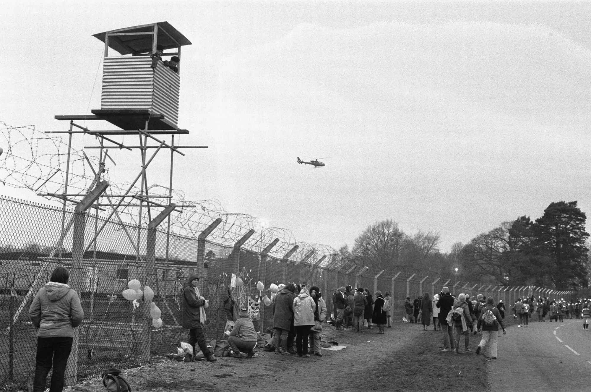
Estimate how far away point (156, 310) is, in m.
10.04
